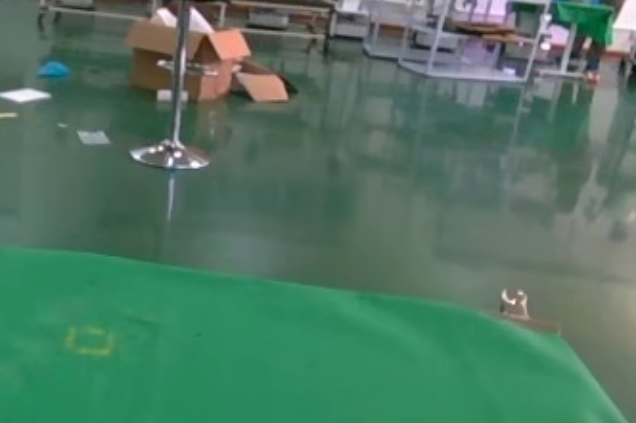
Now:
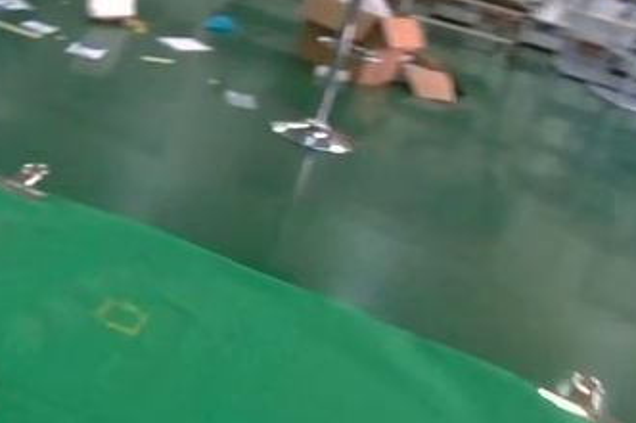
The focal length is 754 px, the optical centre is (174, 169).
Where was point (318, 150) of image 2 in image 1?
[179, 168]
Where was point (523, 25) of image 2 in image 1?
[330, 20]
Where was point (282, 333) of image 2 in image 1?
[244, 319]
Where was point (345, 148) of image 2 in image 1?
[202, 162]
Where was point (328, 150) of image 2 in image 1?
[188, 167]
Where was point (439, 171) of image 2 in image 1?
[292, 165]
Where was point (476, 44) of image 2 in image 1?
[293, 45]
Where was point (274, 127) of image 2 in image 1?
[134, 155]
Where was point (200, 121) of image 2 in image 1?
[57, 167]
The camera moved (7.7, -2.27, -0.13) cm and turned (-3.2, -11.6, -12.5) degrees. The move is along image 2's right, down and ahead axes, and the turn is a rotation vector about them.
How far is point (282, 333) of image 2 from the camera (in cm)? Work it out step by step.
Match in image 1: (244, 319)
Lens distortion: small
Corrected for the turn = (244, 319) rotated by (3.2, 11.6, 12.5) degrees = (369, 309)
Parallax in x = 369 - 282 = 87 px
Pixels from centre = 369 - 174 = 195 px
Depth = (focal length × move right - pixels from centre × move ahead) / parallax = (754 × 7.7 - 195 × (-0.13)) / 87 = (5805.8 - (-25.35)) / 87 = 5831.15 / 87 = 67.0 cm
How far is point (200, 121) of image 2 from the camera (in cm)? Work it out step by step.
Match in image 1: (57, 167)
Lens distortion: small
Corrected for the turn = (57, 167) rotated by (3.2, 11.6, 12.5) degrees = (217, 117)
Parallax in x = 217 - 200 = 17 px
Pixels from centre = 217 - 174 = 43 px
Depth = (focal length × move right - pixels from centre × move ahead) / parallax = (754 × 7.7 - 43 × (-0.13)) / 17 = (5805.8 - (-5.59)) / 17 = 5811.39 / 17 = 341.8 cm
